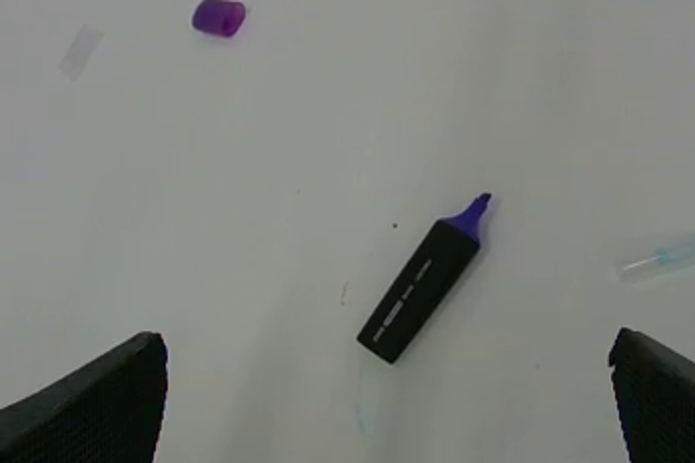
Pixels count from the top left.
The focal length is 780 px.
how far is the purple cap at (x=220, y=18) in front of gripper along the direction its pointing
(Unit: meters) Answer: It's 0.383 m.
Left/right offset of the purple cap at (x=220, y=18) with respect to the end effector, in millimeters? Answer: Just about 115 mm to the left.
